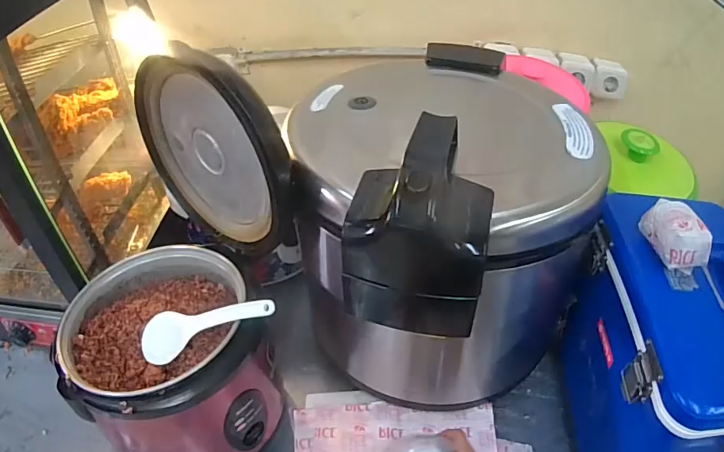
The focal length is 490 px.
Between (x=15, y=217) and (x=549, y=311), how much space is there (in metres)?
0.659

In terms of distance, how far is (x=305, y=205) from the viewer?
1.654 feet

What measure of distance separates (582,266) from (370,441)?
34.9cm

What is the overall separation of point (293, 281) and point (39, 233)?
419 millimetres

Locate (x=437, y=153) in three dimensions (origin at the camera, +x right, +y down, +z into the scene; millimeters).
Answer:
(59, -58, 381)

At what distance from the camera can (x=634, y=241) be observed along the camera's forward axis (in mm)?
484

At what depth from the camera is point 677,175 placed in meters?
0.642

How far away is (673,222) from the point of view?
0.434 meters

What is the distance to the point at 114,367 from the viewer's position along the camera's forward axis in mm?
513

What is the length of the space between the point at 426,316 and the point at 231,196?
26.2 cm

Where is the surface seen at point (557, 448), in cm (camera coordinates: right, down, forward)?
(27.3, 29.1, 57.9)

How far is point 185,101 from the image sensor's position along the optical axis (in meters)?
0.522

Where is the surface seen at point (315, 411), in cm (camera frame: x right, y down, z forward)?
(-6.4, 25.4, 63.7)

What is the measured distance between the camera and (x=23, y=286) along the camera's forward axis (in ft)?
2.238

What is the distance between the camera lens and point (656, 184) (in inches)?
25.49

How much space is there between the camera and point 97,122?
2.006 ft

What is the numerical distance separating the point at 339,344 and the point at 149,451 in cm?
29.9
